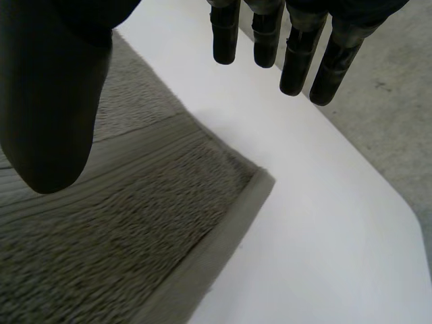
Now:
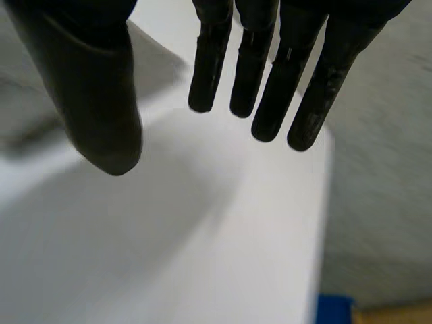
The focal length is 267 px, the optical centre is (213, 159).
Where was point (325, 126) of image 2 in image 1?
[405, 203]
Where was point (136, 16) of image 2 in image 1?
[204, 113]
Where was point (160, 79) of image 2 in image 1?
[238, 200]
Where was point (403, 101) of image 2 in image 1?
out of view
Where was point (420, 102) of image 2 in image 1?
out of view
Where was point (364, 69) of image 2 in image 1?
out of view
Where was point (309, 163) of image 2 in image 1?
[406, 271]
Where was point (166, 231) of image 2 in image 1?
out of view
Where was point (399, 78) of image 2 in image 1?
out of view
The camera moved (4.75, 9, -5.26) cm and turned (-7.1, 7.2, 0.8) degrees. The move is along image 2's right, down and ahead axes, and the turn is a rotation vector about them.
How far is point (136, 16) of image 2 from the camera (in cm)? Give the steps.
Same point in image 1: (204, 113)
Lens distortion: small
Corrected for the turn = (204, 113) rotated by (7.1, -7.2, -0.8) degrees = (168, 78)
Parallax in y = 78 - 16 = 62 px
Pixels from centre = 78 - 159 = -81 px
Depth = (focal length * move down - pixels from centre * move ahead) / parallax = (267 * 9 - (-81) * (-5.26)) / 62 = (2403 - 426.06) / 62 = 1976.94 / 62 = 31.9 cm
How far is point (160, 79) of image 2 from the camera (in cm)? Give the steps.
Same point in image 1: (238, 200)
Lens distortion: small
Corrected for the turn = (238, 200) rotated by (7.1, -7.2, -0.8) degrees = (205, 166)
Parallax in y = 166 - 79 = 87 px
Pixels from centre = 166 - 159 = 7 px
Depth = (focal length * move down - pixels from centre * move ahead) / parallax = (267 * 9 - 7 * (-5.26)) / 87 = (2403 - (-36.82)) / 87 = 2439.82 / 87 = 28.0 cm
